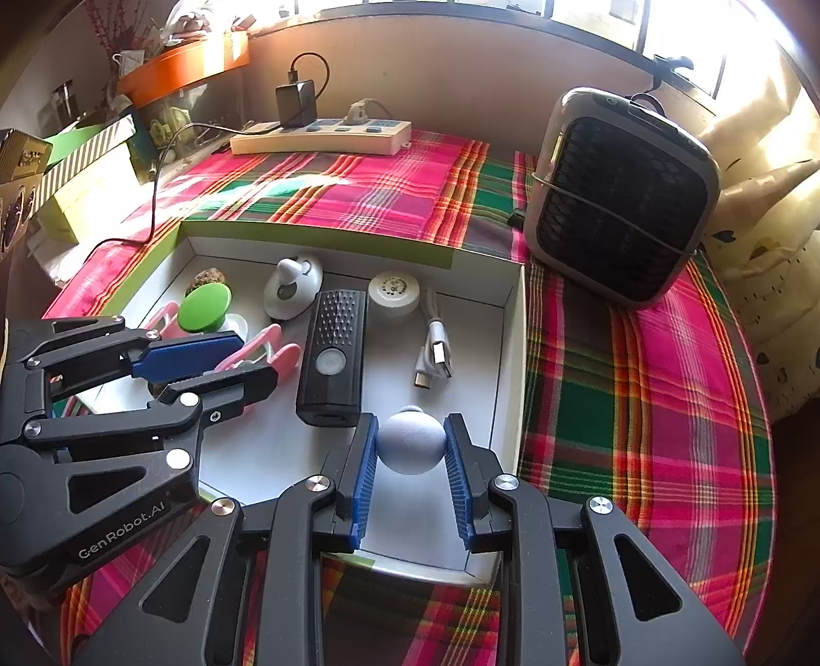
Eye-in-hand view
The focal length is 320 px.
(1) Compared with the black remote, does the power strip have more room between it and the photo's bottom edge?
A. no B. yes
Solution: B
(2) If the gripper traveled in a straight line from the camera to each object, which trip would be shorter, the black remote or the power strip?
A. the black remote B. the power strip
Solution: A
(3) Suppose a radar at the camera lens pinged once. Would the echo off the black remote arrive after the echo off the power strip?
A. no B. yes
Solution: A
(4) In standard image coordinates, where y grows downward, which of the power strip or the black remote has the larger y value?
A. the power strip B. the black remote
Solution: B
